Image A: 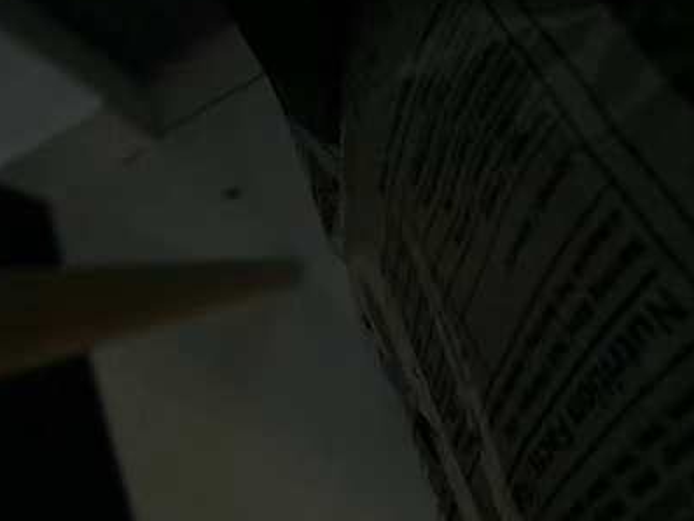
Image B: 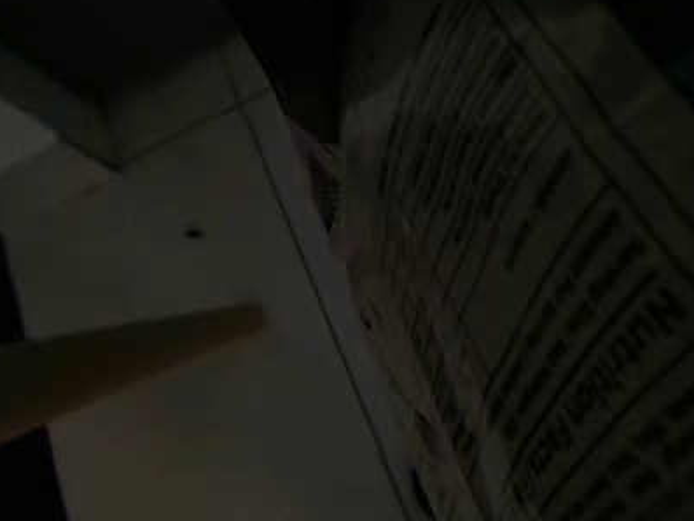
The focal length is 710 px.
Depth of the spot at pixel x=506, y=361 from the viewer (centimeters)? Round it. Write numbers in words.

Seven centimetres.

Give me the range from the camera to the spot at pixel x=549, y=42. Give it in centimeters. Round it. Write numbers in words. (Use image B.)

Six centimetres.

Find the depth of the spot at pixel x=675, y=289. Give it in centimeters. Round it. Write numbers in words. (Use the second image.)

Seven centimetres.

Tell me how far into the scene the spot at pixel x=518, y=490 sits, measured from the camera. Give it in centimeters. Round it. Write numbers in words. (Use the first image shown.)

Eight centimetres.

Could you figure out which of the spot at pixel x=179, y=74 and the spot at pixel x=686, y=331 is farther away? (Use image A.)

The spot at pixel x=179, y=74.

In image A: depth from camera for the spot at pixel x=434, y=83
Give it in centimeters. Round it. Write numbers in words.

Seven centimetres.

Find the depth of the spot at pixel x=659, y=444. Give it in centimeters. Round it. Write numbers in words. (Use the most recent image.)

Seven centimetres.

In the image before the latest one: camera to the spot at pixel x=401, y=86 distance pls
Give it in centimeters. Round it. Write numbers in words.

Seven centimetres.

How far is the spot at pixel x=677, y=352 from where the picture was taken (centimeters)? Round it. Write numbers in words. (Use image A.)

Seven centimetres.

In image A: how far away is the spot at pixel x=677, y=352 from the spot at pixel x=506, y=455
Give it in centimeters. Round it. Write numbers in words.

Two centimetres.

